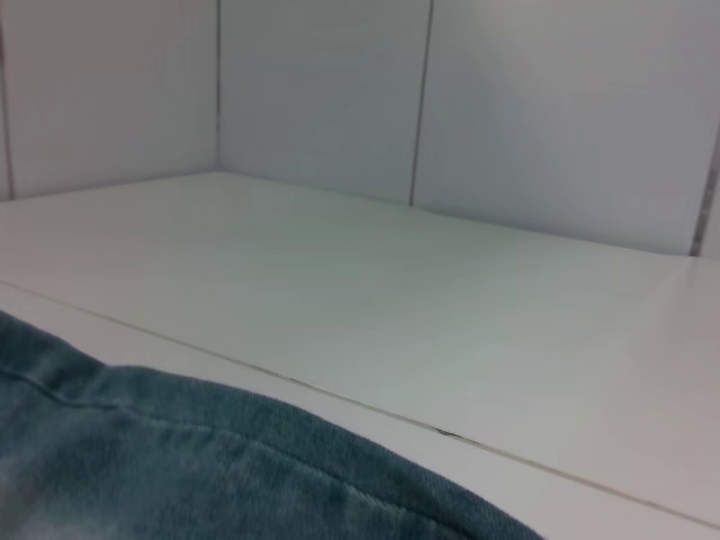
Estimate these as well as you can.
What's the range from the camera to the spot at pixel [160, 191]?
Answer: ~37.1 in
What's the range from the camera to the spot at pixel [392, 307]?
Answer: ~23.1 in
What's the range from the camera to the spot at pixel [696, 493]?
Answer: ~14.2 in
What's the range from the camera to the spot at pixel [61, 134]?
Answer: ~34.5 in
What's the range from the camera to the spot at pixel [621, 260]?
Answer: ~31.0 in
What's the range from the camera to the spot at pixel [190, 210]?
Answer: ~33.4 in
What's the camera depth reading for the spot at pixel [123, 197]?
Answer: ~35.0 in
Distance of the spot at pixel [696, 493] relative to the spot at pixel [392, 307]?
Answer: ~11.2 in
